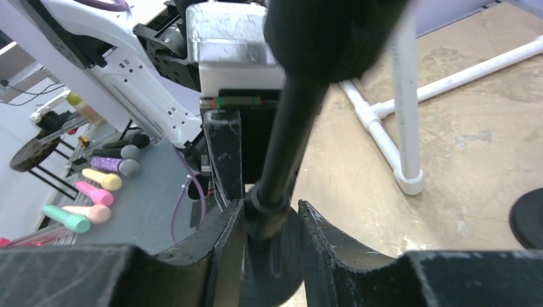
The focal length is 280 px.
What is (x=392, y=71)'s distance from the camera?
28.9cm

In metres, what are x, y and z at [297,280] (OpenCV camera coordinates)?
(0.018, 0.106, 0.239)

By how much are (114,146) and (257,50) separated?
967 millimetres

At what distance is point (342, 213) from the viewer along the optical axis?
483 millimetres

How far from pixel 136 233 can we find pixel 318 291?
68.9 centimetres

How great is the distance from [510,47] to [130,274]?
29.91 inches

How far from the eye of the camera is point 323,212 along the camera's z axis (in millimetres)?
500

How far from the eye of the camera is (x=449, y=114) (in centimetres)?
51.8

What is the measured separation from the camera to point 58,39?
15.00 inches

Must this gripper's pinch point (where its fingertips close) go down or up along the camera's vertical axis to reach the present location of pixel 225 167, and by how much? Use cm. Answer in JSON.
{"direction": "up", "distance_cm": 1.9}

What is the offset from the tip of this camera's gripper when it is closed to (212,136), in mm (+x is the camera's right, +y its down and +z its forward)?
(-36, -39, 17)

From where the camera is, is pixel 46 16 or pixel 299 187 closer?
pixel 46 16

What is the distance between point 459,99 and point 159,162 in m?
0.757

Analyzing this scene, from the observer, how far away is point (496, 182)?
0.412 meters

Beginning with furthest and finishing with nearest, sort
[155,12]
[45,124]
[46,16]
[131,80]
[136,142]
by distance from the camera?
1. [45,124]
2. [136,142]
3. [131,80]
4. [46,16]
5. [155,12]

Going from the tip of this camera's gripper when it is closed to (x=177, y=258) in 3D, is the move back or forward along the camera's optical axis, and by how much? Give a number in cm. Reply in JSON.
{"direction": "back", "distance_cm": 7.8}

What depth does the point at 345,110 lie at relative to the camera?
64.1cm

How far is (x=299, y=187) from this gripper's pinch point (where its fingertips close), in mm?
412

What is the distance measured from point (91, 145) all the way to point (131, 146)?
19.13 inches

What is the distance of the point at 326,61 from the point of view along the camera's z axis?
0.053 metres

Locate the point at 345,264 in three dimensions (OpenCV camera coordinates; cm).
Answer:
(1.5, 2.4, 6.1)

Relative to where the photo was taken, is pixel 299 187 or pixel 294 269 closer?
pixel 294 269

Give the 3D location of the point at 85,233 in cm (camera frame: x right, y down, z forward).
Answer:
(-51.0, 20.2, 73.3)

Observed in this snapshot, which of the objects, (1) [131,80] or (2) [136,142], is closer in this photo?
(1) [131,80]

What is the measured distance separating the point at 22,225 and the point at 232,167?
288.5cm

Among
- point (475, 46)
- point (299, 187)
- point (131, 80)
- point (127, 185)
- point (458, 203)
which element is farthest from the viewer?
point (127, 185)

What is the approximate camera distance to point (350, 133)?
59.2cm
